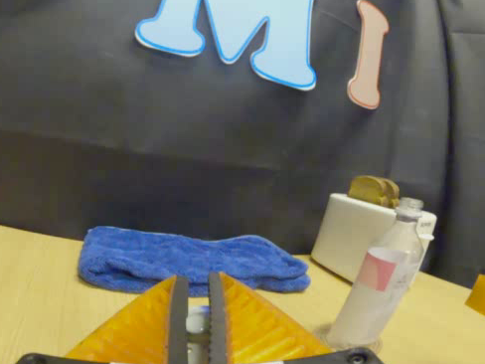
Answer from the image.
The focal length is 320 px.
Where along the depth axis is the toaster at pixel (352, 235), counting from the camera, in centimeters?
Estimated at 59.7 centimeters.
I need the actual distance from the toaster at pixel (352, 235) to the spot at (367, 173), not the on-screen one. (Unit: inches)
Approximately 9.3 inches.
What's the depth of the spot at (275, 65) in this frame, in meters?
It's about 0.593 meters away.
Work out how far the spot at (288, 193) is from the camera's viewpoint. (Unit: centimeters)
Looks like 65.9 centimeters.
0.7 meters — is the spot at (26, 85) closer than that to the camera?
yes
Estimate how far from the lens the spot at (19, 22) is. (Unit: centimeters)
Looks like 36.5 centimeters.
